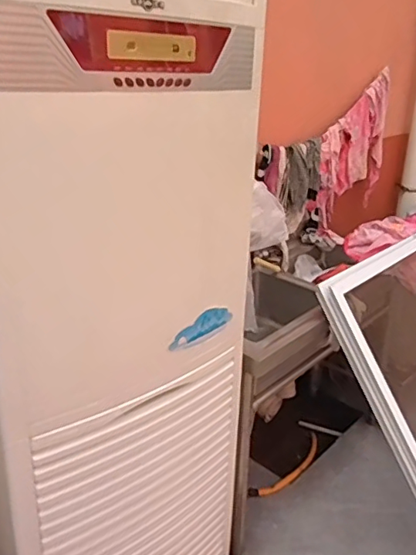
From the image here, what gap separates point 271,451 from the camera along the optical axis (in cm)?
254.8

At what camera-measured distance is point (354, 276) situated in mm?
1711

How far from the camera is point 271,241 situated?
4.848ft

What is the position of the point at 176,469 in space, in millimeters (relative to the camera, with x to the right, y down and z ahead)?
(-75, 470, 1304)

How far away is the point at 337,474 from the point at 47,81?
6.440 ft

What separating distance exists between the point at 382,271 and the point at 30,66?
1.510m

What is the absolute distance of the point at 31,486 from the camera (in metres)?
0.991

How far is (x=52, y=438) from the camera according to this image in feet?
3.292

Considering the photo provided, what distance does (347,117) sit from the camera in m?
2.402

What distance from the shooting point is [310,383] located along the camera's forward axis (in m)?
2.614

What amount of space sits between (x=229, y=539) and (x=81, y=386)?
0.879m

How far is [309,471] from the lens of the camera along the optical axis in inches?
84.60

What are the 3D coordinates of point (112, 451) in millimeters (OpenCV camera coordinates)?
(-201, 366, 1125)

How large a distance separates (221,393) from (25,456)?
50.0 centimetres

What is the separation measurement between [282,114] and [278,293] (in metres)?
1.051

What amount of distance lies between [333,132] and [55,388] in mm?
1762

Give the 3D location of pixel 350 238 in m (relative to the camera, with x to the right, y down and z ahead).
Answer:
(0.642, -0.180, 2.318)

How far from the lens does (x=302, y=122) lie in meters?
2.648
